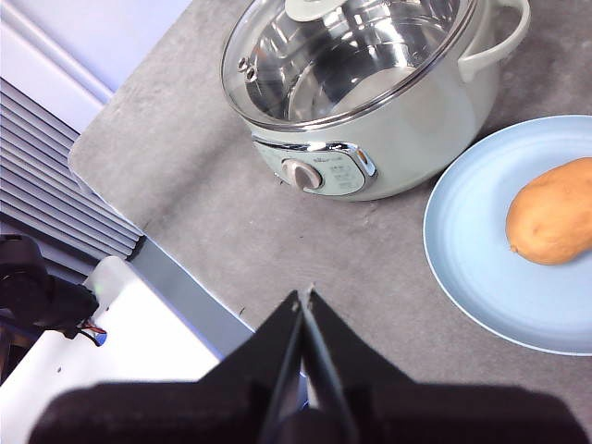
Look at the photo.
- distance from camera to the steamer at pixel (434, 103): 32 cm
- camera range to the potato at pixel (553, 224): 29 cm
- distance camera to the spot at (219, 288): 47 cm
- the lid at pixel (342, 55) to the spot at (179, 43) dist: 43 cm
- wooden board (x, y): No wooden board in this image
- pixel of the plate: (472, 249)
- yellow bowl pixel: Yellow bowl not found
